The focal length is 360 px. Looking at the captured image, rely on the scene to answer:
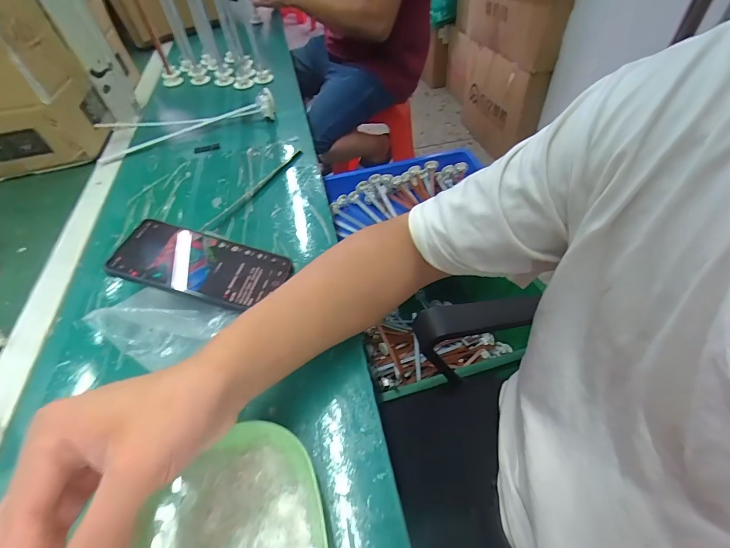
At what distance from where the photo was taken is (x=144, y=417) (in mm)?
176

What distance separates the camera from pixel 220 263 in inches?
14.56

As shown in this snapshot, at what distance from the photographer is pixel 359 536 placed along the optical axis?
0.235 m

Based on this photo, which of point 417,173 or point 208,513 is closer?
point 208,513

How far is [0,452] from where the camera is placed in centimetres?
28.8

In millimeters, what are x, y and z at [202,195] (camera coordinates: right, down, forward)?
(-222, -108, 491)

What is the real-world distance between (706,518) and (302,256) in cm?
37.1

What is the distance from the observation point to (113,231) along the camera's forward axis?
0.461 metres

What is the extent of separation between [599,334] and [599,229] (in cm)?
8.6

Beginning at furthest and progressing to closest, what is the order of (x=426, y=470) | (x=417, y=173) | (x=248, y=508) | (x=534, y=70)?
(x=534, y=70) > (x=417, y=173) > (x=426, y=470) > (x=248, y=508)

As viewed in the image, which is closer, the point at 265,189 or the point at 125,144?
the point at 265,189

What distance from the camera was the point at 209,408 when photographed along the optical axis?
192 millimetres

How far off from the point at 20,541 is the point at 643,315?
349mm

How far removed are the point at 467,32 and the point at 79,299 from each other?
2.685 meters

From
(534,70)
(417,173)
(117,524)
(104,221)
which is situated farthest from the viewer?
(534,70)

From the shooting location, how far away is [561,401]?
13.09 inches

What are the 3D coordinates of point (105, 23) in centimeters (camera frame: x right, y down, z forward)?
(-56.4, -54.7, 78.2)

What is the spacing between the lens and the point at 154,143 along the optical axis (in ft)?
1.983

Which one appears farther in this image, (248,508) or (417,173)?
(417,173)

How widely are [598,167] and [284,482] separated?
0.297 metres

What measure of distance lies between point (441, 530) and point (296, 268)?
0.453m

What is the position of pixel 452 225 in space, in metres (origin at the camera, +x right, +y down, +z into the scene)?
(0.076, -0.042, 0.313)

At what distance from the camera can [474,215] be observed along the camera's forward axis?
29.7cm
